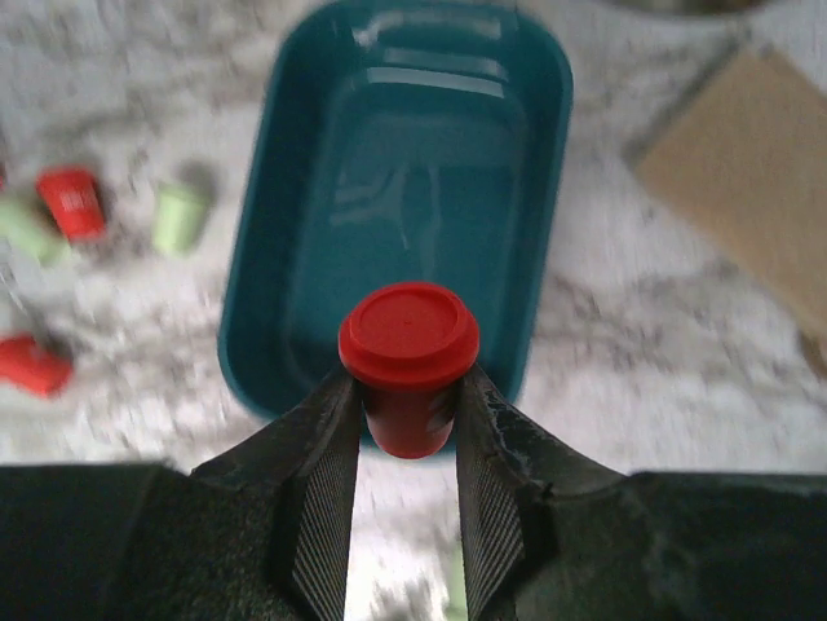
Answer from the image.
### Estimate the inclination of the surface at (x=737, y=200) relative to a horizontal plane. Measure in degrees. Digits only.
3

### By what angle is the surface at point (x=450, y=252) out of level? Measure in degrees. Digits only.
1

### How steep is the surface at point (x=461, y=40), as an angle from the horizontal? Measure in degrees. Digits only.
76

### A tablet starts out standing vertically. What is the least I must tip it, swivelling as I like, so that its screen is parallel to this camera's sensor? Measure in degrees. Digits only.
83

